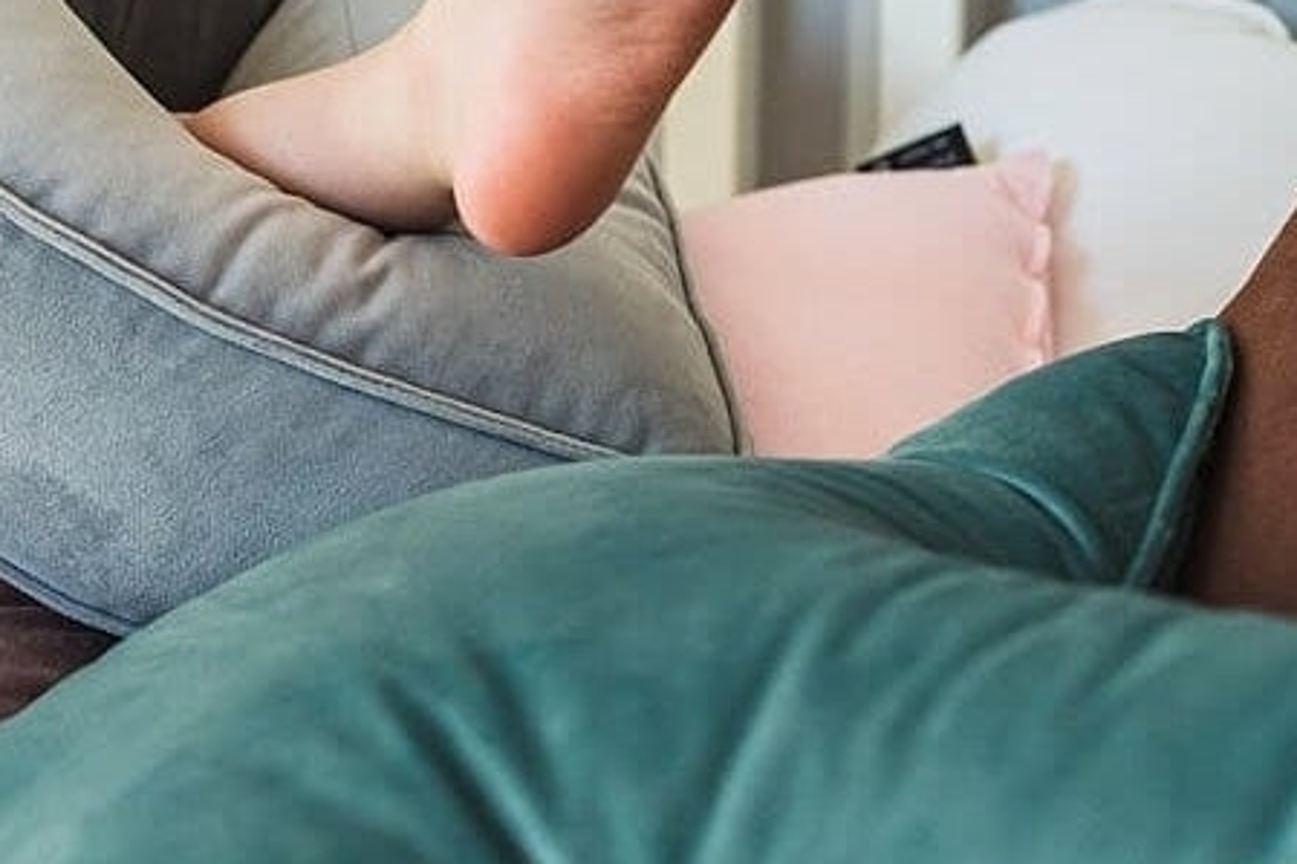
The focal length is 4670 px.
Input: Of the white pillow and the gray cushion at (41, 174), which one is farther from the camera? Use a full sentence.
Output: For the gray cushion at (41, 174) versus the white pillow, the deeper object is the white pillow.
